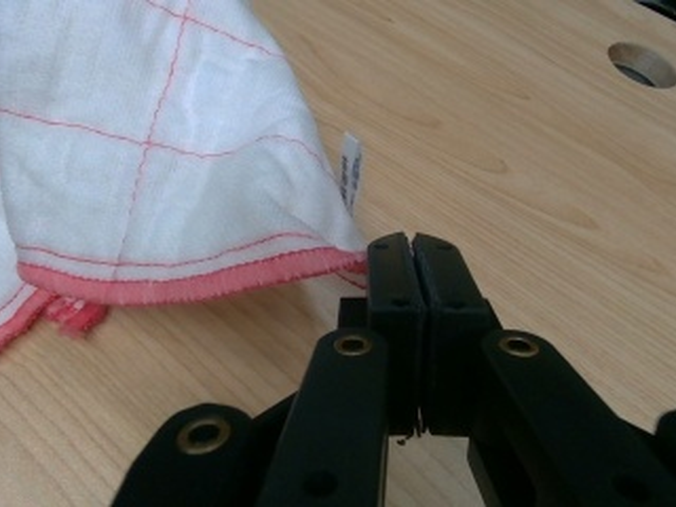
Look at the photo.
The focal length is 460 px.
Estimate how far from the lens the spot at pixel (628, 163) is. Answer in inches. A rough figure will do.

9 inches.

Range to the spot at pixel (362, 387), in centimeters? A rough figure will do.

6 centimeters.

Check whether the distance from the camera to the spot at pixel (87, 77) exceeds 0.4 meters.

No.

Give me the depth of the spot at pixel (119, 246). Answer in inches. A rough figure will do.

6 inches.

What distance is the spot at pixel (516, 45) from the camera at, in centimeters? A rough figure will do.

29 centimeters.

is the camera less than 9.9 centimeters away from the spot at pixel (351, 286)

No.

